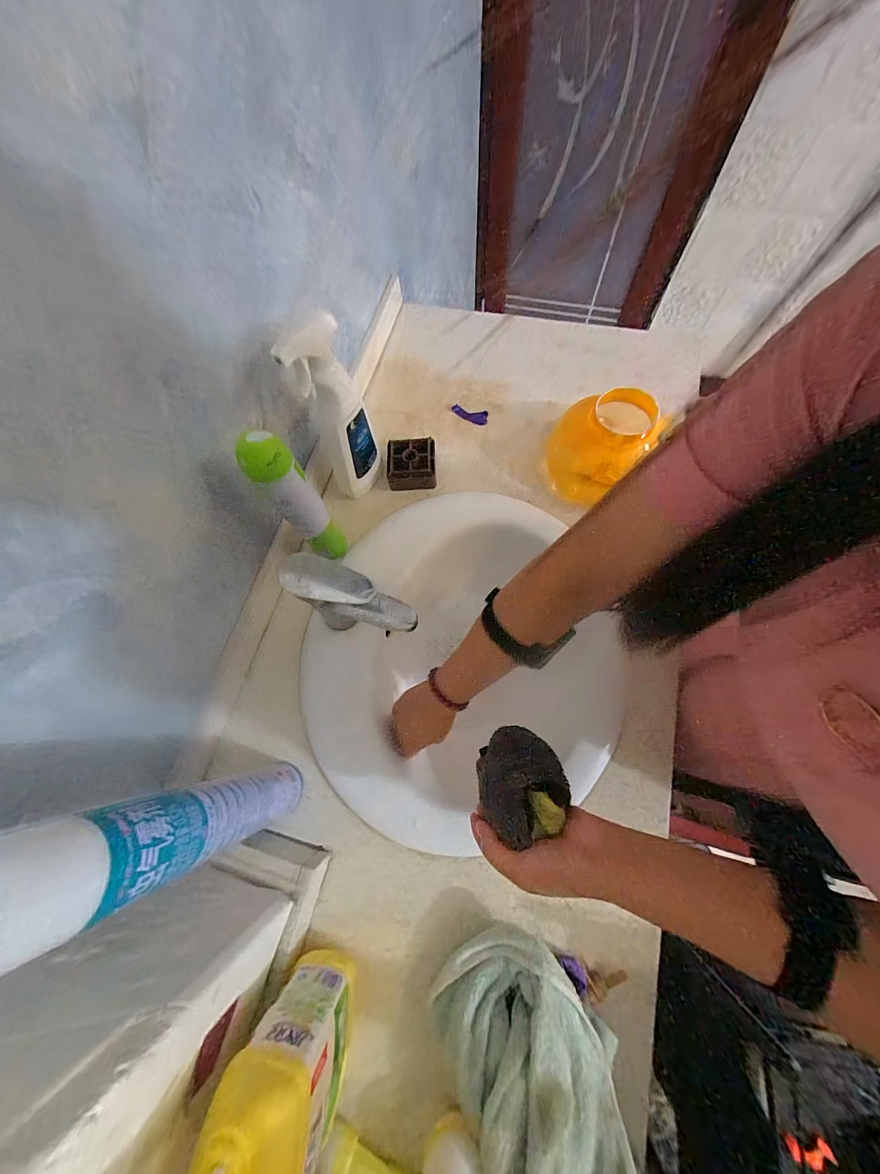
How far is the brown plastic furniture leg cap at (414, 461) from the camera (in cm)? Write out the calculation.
Endpoints: (411, 439), (411, 491)
Real span: about 8.5 cm
Span in the image = 491 - 439 = 52 px
Focal length: about 380 px
Distance = focal length * real span / span in the image = 380 * 8.5 / 52 = 62.1 cm
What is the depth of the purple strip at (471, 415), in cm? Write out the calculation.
Endpoints: (450, 411), (488, 418)
Real span: about 6.8 cm
Span in the image = sqrt((488 - 450)^2 + (418 - 411)^2) = 39 px
Distance = focal length * real span / span in the image = 380 * 6.8 / 39 = 66.3 cm
